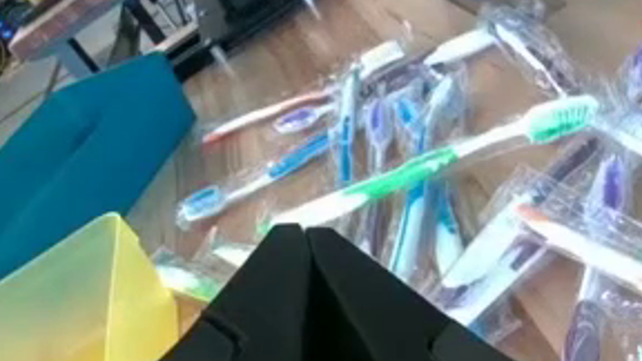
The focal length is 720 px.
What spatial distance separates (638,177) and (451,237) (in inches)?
3.36

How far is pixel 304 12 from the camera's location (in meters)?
0.749

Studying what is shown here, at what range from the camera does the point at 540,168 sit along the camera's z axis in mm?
365

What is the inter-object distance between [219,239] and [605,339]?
10.65 inches

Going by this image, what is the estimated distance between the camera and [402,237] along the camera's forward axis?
0.365 metres

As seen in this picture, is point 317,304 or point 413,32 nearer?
point 317,304

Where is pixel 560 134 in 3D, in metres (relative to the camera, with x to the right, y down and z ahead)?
(0.113, -0.022, 0.355)

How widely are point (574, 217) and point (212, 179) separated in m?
0.321

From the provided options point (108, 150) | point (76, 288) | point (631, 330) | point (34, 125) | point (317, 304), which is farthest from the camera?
point (34, 125)

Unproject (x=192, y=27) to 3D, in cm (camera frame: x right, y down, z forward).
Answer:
(-15.6, -18.4, 85.0)

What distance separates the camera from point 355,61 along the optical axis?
0.585m

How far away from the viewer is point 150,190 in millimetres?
616

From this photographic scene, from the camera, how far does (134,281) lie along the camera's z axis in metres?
0.396

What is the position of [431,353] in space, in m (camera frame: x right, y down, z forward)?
(0.010, 0.016, 0.069)

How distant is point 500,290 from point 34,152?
22.78 inches

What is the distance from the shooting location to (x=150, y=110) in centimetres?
63.0

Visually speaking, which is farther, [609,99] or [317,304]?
[609,99]

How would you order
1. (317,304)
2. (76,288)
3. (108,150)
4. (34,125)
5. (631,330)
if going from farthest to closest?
1. (34,125)
2. (108,150)
3. (76,288)
4. (631,330)
5. (317,304)

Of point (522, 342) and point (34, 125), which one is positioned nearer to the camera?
point (522, 342)

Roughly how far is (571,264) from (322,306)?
0.795ft

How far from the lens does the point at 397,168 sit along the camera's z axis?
386 millimetres

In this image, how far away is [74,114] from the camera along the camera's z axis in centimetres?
76.1

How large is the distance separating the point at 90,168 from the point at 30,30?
1.404 m
